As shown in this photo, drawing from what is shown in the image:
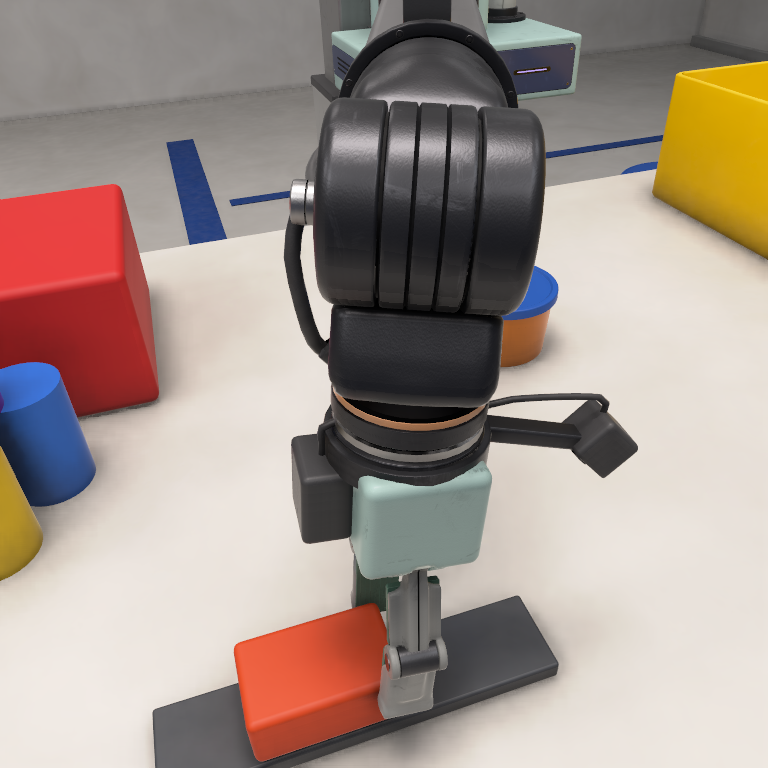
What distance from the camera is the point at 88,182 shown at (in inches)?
141.45

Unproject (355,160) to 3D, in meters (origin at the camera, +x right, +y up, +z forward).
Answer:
(-0.008, 0.066, 0.202)

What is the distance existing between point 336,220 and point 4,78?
5.352 metres

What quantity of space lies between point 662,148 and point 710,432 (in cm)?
51.4

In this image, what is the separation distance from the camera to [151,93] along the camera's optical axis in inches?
190.05

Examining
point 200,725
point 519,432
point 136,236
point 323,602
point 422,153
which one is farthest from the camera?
point 136,236

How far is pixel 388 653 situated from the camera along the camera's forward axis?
30.1cm

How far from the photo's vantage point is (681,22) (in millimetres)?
5785

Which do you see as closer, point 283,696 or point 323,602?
point 283,696

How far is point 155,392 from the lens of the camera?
602 mm

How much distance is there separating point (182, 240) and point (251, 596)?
2.741m

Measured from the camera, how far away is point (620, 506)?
19.26 inches

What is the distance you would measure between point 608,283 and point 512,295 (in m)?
0.582

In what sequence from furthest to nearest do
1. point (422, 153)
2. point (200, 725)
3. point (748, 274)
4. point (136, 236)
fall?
point (136, 236), point (748, 274), point (200, 725), point (422, 153)

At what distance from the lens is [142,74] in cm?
474.4

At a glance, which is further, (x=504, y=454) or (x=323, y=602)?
(x=504, y=454)

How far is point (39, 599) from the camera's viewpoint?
0.442 m

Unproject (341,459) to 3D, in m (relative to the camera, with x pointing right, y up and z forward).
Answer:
(-0.017, -0.029, 0.264)

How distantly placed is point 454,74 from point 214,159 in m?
3.872

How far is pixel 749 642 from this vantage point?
400 mm

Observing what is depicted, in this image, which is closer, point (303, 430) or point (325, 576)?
point (325, 576)

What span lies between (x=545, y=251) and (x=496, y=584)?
1.635 ft

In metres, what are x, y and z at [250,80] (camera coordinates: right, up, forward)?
(-0.977, 2.221, 4.982)
